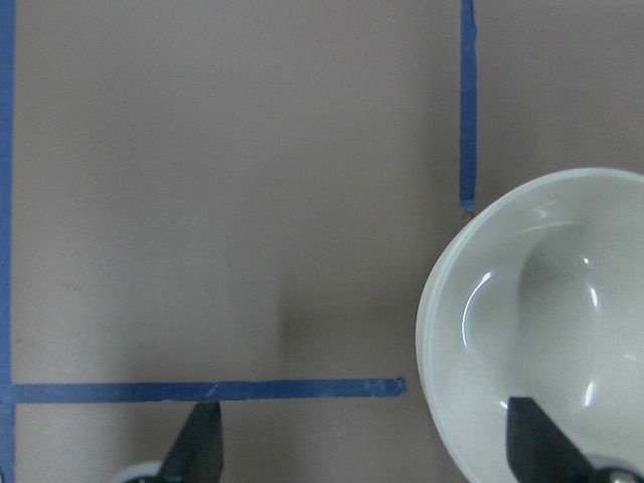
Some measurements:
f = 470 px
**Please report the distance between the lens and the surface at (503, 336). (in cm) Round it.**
approx. 26 cm

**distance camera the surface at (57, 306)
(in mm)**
approx. 239 mm

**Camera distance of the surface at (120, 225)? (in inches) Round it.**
approx. 10 in

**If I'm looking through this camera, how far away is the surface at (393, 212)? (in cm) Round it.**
approx. 26 cm

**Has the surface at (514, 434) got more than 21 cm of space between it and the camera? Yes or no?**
no

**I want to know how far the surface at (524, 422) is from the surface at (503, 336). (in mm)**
approx. 135 mm

